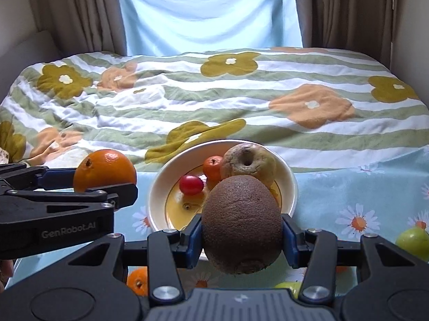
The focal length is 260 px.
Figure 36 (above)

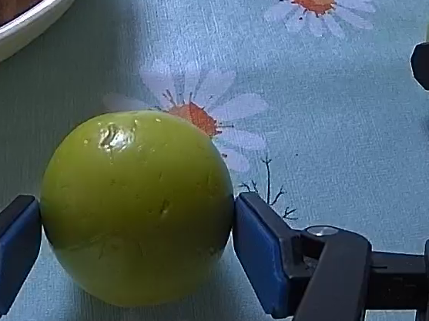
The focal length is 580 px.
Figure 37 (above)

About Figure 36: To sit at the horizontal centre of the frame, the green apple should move left.
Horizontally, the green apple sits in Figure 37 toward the left.
